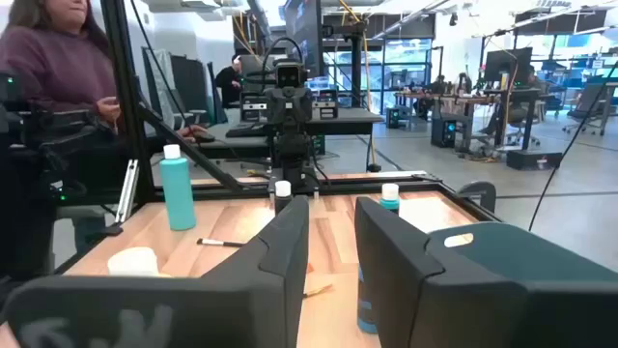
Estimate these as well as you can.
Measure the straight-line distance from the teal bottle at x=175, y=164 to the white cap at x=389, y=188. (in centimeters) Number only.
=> 37.9
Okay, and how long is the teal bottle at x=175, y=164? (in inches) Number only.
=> 6.3
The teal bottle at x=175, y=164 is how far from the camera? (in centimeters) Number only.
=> 56.1
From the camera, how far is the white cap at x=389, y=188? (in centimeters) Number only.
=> 52.1
